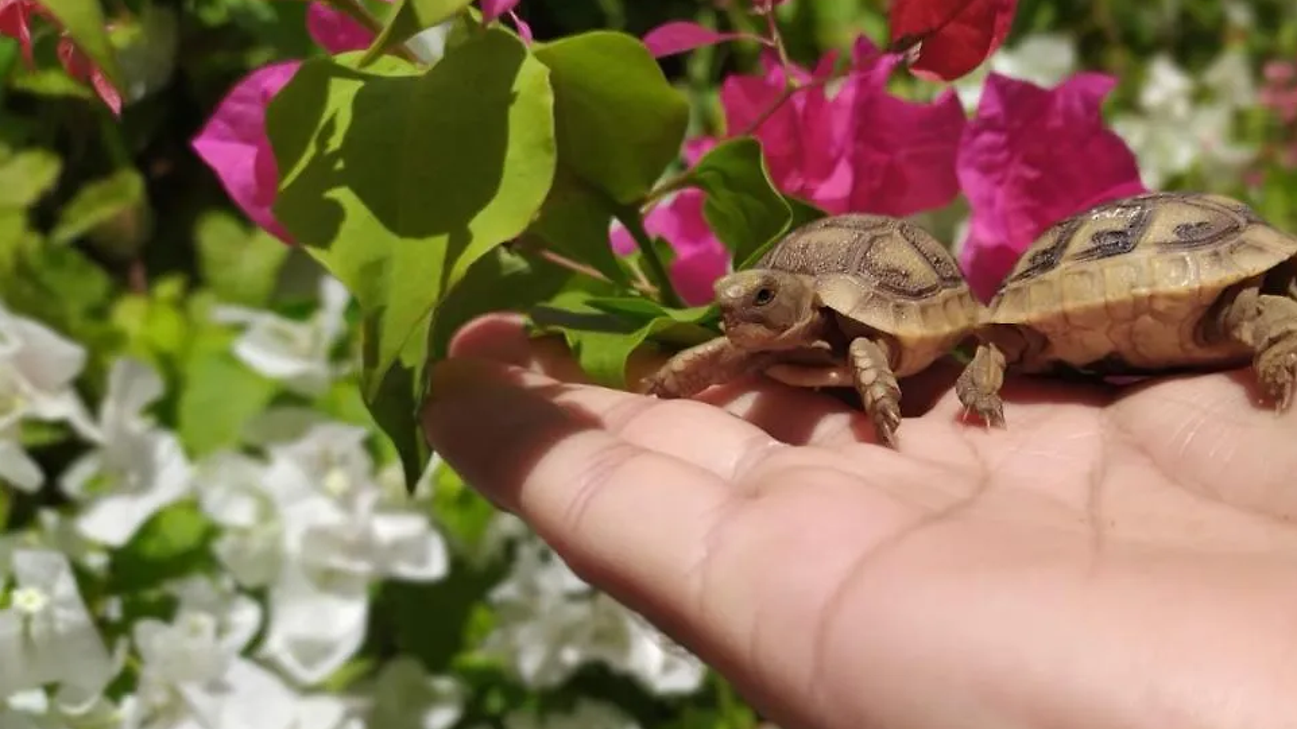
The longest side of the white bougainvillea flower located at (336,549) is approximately 4 centimeters.
